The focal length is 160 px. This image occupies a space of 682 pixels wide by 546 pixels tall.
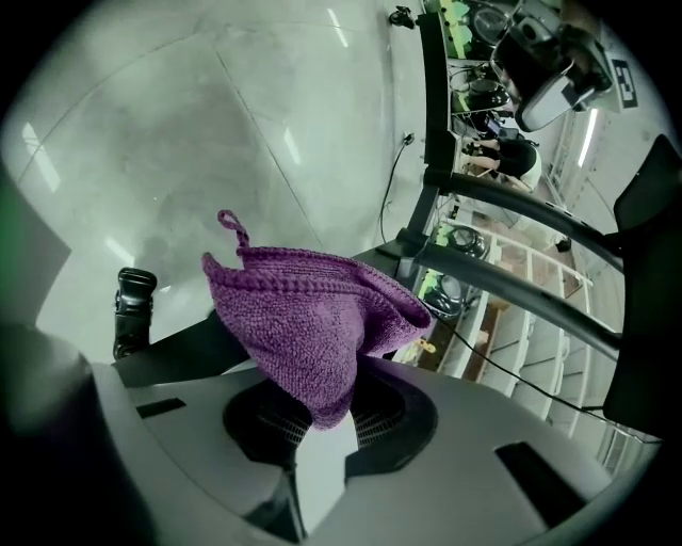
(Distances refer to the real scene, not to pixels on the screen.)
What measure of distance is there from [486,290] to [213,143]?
432 mm

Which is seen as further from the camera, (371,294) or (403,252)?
(403,252)

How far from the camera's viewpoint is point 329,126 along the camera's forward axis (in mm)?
192

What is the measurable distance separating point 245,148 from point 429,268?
1.113ft

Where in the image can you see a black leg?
[192, 341]

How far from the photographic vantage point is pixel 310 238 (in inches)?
9.96

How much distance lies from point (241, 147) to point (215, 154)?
0.028 meters

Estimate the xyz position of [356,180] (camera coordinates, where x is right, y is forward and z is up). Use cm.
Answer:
(3.8, 28.3, 17.7)

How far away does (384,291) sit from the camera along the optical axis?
10.0cm

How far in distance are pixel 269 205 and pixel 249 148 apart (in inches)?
2.69

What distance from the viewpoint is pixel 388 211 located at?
16.74 inches

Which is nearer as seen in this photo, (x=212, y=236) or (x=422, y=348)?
(x=212, y=236)

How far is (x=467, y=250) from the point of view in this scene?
0.952m

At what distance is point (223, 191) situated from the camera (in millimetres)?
135

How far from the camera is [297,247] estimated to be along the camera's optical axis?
0.240m

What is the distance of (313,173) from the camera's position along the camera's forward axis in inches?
8.25

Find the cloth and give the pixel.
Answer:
[309,320]

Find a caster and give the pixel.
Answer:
[133,304]

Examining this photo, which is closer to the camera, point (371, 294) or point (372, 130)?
point (371, 294)

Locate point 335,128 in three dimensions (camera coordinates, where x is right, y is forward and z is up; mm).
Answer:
(-2, 200, 224)
